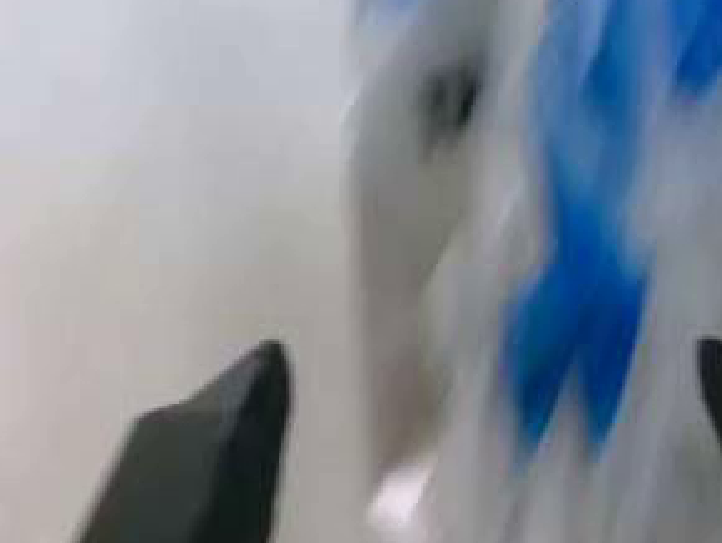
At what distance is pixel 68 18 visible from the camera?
757 millimetres

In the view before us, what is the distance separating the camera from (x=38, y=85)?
2.597 ft

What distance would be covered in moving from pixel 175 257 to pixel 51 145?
7.25 inches

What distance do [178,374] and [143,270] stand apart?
76mm

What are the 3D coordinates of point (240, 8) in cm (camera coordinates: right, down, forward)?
(-8.9, -14.4, 62.6)

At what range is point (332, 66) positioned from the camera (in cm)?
57.5

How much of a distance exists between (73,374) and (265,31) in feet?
1.131

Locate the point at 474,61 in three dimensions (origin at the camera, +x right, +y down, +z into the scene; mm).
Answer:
(66, -90, 480)

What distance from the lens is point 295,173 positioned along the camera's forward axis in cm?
60.2

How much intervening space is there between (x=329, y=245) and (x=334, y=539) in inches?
6.46

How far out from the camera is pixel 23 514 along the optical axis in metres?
0.871

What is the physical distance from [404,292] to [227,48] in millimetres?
227

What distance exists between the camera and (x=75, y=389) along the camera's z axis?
0.793 metres

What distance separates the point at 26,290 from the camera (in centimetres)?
83.1

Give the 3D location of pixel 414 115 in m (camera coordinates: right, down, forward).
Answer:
(0.031, -0.066, 0.472)

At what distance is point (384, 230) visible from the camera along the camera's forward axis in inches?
19.16

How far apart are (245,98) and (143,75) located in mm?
119

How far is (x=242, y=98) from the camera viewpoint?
24.82 inches
